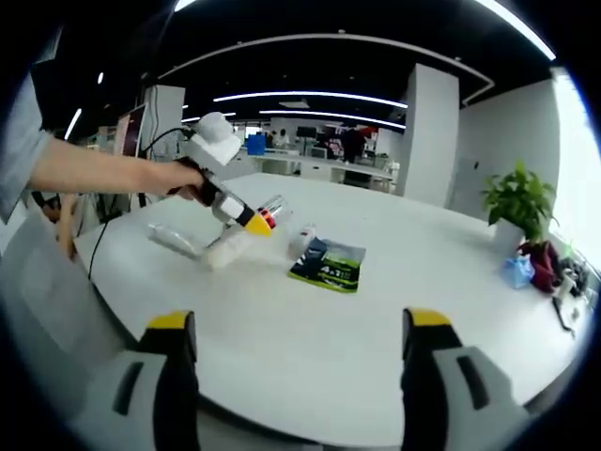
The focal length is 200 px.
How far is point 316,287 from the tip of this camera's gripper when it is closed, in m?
0.173

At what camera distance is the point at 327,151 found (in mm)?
3827

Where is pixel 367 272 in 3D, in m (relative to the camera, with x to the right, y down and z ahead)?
(0.126, 0.089, 0.339)

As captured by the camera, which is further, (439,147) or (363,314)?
(439,147)

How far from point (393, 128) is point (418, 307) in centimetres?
611.1

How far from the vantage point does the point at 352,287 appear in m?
0.296

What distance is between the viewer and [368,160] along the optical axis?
3561mm

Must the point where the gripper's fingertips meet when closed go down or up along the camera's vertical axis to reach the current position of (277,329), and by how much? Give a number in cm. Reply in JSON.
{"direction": "down", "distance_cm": 7.1}

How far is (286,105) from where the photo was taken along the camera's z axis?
4844 millimetres

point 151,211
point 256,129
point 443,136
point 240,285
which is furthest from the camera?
point 256,129

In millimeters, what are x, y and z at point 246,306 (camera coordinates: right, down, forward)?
(-70, 110, 242)

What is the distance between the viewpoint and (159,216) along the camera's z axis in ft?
1.574

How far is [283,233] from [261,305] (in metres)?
0.234

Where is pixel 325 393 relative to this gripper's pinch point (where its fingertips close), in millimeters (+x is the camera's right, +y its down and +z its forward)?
(15, 108, 10)

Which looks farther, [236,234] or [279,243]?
[279,243]

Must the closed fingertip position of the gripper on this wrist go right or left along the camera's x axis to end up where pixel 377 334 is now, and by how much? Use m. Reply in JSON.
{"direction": "right", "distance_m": 0.089}

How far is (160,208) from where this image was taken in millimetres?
540

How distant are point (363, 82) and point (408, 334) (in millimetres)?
4497

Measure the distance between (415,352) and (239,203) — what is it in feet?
0.809

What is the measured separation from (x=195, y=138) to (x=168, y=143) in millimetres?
4319

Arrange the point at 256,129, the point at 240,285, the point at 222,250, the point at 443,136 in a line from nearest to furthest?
the point at 240,285
the point at 222,250
the point at 443,136
the point at 256,129

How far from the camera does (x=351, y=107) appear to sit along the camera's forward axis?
186.29 inches

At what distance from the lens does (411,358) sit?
0.064m

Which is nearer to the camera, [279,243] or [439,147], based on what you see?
[279,243]

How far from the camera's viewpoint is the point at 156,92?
2.794 meters

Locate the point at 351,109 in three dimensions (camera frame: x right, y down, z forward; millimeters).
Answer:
(1513, -3280, 4796)

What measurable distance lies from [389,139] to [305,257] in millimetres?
6011
